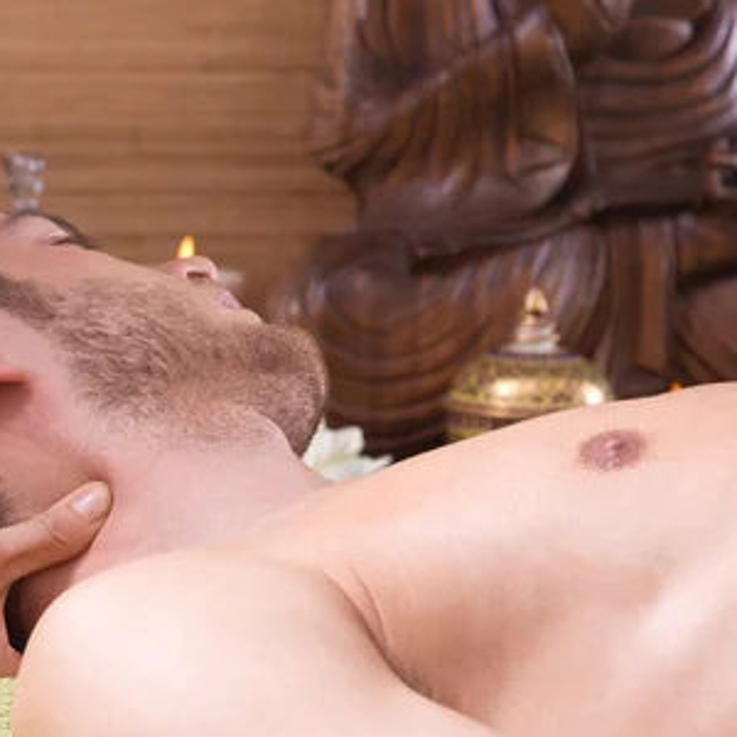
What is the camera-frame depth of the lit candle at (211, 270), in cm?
215.5
